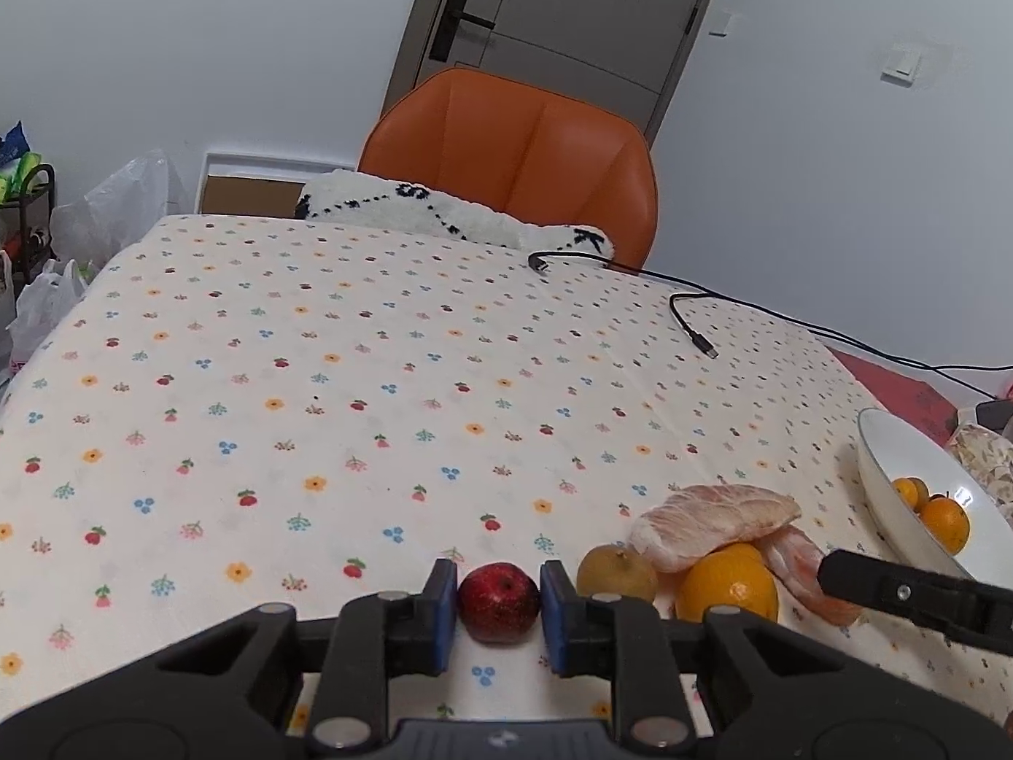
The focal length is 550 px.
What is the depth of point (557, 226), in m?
0.786
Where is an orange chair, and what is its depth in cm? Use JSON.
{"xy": [515, 155], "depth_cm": 80.8}
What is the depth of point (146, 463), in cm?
16.7
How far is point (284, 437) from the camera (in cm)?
20.1
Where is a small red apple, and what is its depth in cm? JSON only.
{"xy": [498, 602], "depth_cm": 14.3}
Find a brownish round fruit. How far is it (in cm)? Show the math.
Position in the image: (615, 575)
Edge pixels: (577, 568), (658, 576)
Apparent size = √((658 - 577)² + (576 - 568)²) = 81 px
True size ≈ 2.7 cm
Distance from the camera = focal length × true size / apparent size = 550 × 2.7 / 81 = 18.3 cm
